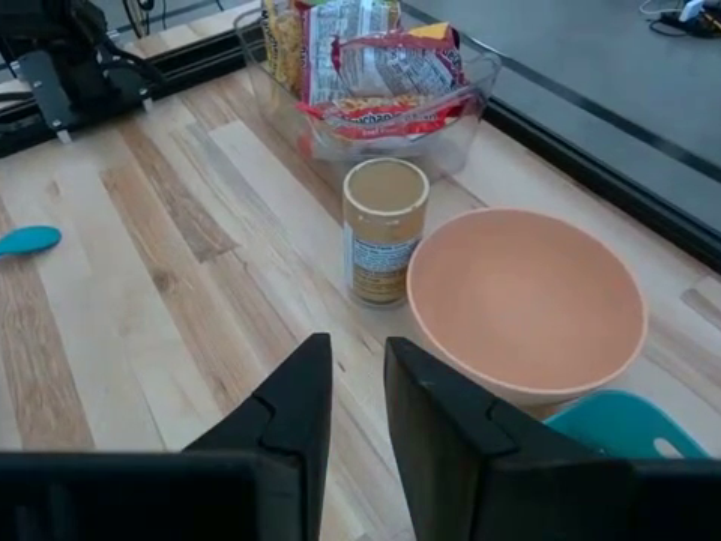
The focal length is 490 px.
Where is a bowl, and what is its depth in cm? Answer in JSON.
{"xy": [526, 299], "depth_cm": 37.9}
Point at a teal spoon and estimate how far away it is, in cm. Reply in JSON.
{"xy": [29, 239], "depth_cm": 46.6}
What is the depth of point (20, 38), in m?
0.510
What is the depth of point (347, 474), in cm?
32.4
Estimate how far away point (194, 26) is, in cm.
74.7
